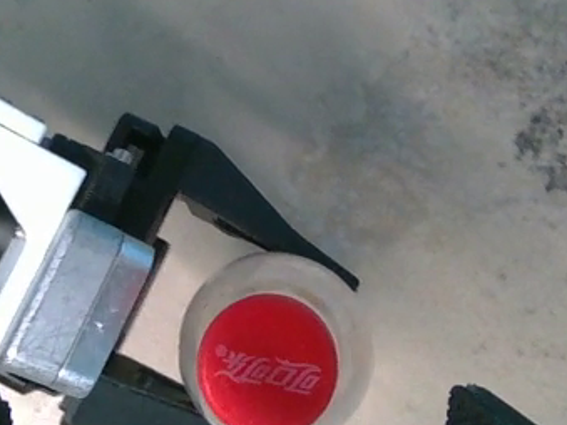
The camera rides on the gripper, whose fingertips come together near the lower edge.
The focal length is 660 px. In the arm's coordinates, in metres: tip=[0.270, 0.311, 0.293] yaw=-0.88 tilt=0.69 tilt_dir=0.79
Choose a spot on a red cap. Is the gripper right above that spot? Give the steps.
Red cap: at (270, 353)
Spot straight below the gripper: (245, 397)
Gap right in the image ≈ 0.005 m
Gap up in the image ≈ 0.009 m
Image right, in the arm's axes = (cos(yaw), sin(yaw)) = (cos(-0.88), sin(-0.88)) = (0.637, -0.771)
Image up, in the arm's axes = (-sin(yaw), cos(yaw)) = (0.771, 0.637)
Move = gap right × image right + gap up × image up = 0.005 × (0.637, -0.771) + 0.009 × (0.771, 0.637) = (0.010, 0.002) m
New position = tip + move = (0.270, 0.311) + (0.010, 0.002) = (0.280, 0.313) m
Length of the move = √(0.010² + 0.002²) = 0.010 m
Lined up (within 0.02 m)? 0.010 < 0.02, so yes
